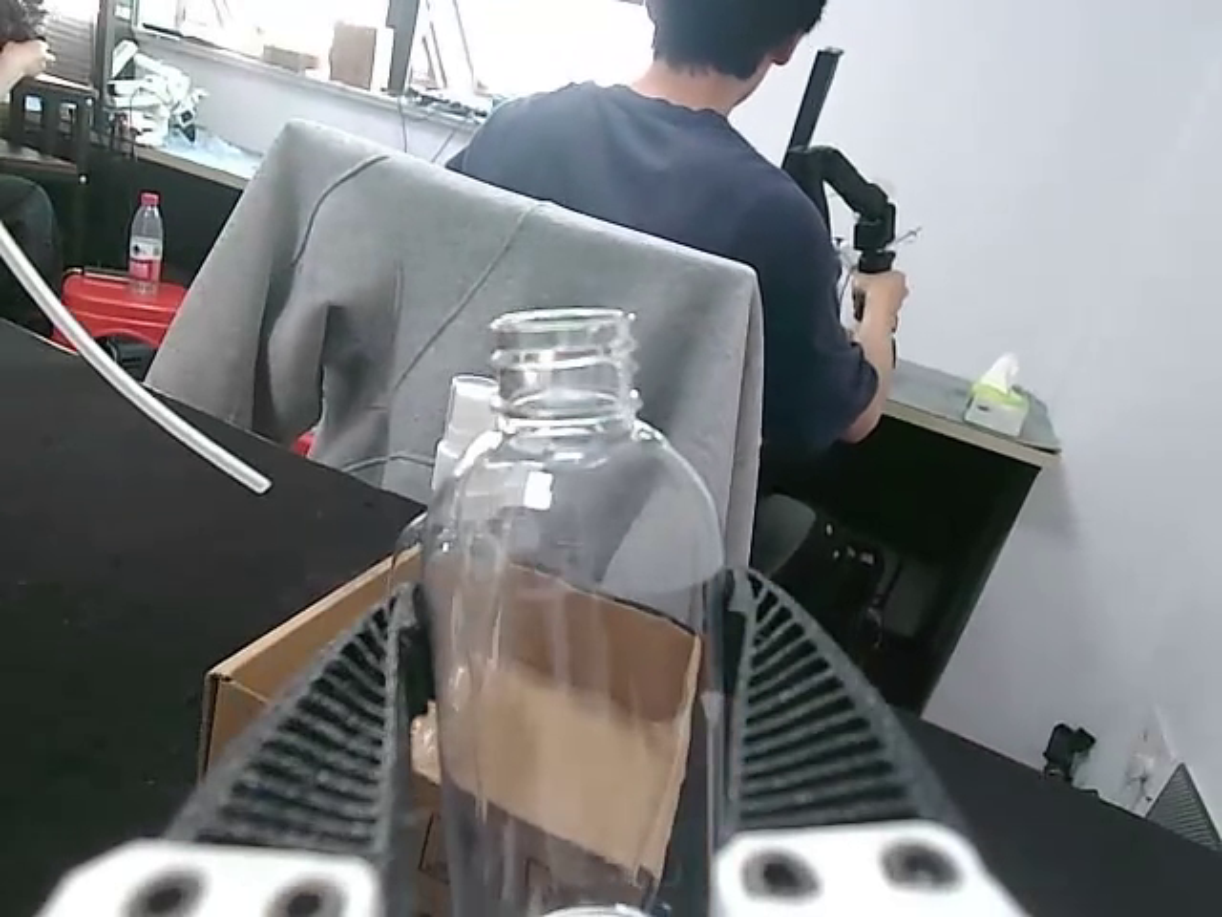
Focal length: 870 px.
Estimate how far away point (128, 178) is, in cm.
139.5
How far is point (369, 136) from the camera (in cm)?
164.0
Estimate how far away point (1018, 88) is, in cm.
136.1
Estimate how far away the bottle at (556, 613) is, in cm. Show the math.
True size ~ 4.0 cm
Edges: (424, 613), (709, 613)
Apparent size = 709 - 424 = 285 px
Distance = focal length * true size / apparent size = 870 * 4.0 / 285 = 12.2 cm
